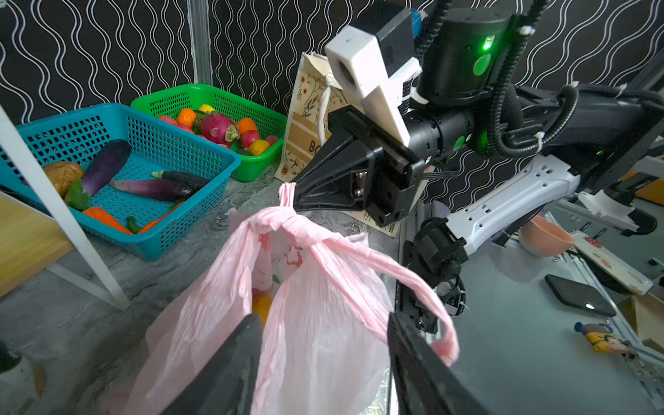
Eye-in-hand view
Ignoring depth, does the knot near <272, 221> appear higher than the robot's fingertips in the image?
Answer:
yes
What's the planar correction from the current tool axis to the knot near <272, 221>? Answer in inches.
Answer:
1.2 inches left, 0.4 inches up
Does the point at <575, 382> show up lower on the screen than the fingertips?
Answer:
yes
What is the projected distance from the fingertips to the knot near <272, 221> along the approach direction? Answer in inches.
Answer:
approximately 2.4 inches
